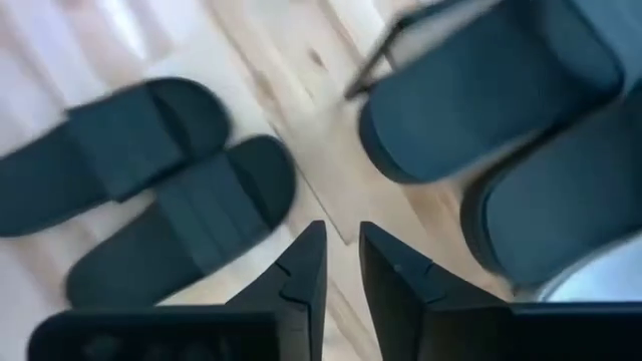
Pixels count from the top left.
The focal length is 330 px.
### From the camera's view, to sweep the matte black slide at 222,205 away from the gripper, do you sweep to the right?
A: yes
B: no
B: no

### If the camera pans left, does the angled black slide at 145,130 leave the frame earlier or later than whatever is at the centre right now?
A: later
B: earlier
A: later

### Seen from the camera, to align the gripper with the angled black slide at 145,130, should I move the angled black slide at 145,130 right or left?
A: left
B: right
B: right

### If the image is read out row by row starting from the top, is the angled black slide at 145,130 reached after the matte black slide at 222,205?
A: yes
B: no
B: no

